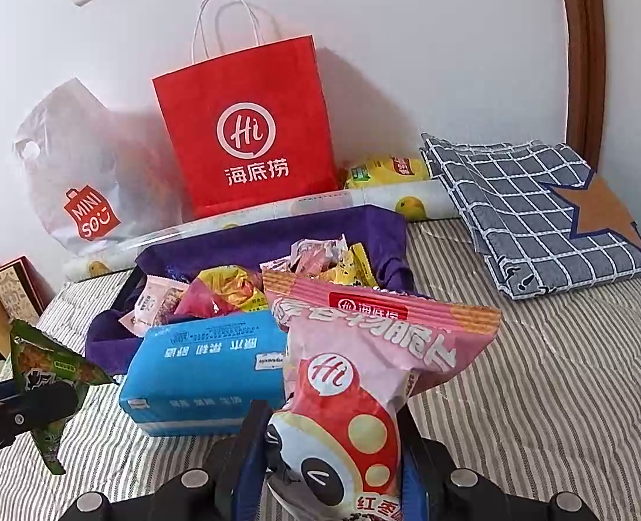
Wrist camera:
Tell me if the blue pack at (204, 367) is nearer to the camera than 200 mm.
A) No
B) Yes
A
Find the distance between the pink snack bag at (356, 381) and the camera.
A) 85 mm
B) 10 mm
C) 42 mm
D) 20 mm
A
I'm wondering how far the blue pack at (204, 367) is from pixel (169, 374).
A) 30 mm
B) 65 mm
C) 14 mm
A
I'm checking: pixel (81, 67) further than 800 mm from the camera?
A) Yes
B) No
B
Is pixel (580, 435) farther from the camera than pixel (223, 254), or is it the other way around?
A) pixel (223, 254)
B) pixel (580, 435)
A
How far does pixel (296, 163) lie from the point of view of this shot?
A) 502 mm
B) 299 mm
A
